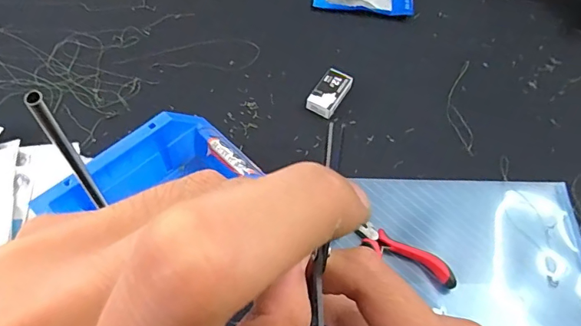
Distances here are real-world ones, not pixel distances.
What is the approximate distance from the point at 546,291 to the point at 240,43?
0.450 m

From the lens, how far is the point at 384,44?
63.1 centimetres

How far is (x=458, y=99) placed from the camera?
58.4 cm

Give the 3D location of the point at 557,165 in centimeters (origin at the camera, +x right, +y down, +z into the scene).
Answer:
(30.6, 0.4, 54.2)

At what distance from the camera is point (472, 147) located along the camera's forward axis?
21.33 inches

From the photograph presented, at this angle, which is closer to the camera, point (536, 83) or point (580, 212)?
point (580, 212)

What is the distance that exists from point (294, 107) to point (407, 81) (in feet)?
0.492

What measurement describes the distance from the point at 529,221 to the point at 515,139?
11.2cm

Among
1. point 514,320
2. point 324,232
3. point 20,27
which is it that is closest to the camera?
point 324,232

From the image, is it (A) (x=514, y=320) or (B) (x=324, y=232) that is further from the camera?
(A) (x=514, y=320)

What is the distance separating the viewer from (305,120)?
55.1 centimetres

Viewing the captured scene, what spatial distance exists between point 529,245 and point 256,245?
1.610ft

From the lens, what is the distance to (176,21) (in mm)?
627

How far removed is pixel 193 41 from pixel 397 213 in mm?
339

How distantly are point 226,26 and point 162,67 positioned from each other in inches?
4.19

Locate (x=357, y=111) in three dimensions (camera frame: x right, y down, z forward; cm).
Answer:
(7.9, -6.1, 56.1)

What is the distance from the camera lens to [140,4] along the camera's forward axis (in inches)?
25.21

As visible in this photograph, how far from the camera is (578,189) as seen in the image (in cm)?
52.5

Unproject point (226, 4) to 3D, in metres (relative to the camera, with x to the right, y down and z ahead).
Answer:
(-0.088, -0.216, 0.647)

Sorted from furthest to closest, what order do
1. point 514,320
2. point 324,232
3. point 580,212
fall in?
1. point 580,212
2. point 514,320
3. point 324,232

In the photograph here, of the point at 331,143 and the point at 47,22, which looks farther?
the point at 47,22

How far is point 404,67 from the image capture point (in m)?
0.608

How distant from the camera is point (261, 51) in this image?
0.605 metres
